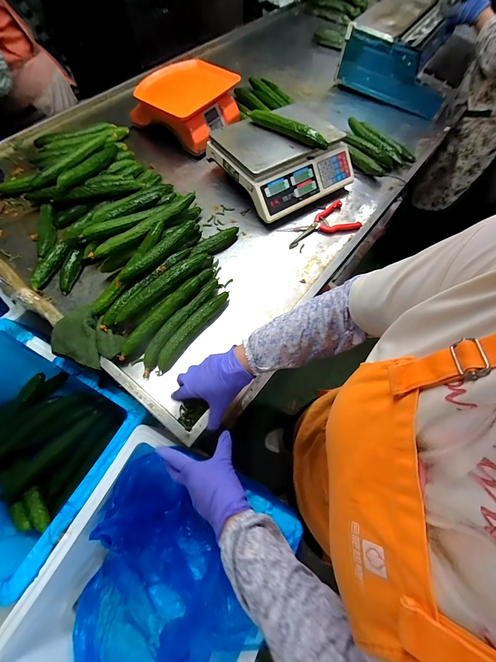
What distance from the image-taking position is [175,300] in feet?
1.86

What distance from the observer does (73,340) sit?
53.8 cm

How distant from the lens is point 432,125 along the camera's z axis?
0.95 m

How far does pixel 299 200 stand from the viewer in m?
0.74

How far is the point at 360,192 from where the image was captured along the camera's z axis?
804 mm

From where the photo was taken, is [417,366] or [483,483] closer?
[483,483]

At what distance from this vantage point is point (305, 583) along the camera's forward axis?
0.30 metres

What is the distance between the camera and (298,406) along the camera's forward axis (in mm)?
1353

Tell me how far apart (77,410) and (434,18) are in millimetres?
1641

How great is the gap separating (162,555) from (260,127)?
108.2 centimetres

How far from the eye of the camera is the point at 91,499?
495 millimetres

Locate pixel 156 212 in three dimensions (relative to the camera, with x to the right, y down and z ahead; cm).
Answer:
(-21.8, -28.2, 63.0)

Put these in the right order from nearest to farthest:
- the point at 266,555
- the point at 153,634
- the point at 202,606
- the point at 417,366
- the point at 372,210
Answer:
the point at 417,366
the point at 266,555
the point at 202,606
the point at 153,634
the point at 372,210

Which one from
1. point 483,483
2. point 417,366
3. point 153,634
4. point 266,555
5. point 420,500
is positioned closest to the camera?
point 483,483

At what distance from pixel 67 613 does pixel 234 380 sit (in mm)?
658

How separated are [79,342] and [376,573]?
22.61 inches

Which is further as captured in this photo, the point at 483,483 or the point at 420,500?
the point at 420,500

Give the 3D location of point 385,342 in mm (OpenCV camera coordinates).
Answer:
(154, 12, 296)

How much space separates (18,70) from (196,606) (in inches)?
57.38

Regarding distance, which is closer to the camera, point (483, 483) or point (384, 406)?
point (483, 483)

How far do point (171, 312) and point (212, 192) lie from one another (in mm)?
448

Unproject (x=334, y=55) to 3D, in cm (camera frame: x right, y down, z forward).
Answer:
(37.0, -118.2, 113.8)

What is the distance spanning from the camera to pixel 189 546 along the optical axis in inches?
23.21
